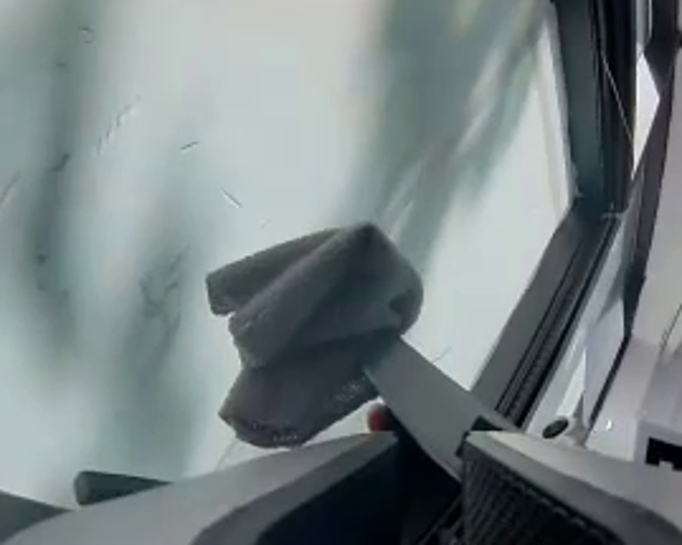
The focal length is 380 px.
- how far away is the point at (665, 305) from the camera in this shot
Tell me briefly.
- 2068mm or so.
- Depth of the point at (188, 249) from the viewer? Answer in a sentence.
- That's 232mm.
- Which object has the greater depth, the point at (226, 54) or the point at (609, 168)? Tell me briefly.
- The point at (609, 168), by depth.
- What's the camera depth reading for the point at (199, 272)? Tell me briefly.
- Depth: 241mm.
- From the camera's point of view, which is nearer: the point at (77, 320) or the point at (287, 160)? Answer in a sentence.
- The point at (77, 320) sits closer.
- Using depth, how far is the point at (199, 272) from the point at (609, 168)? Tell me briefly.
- Approximately 670mm.
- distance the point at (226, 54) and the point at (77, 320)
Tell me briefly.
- About 170mm, straight-line.
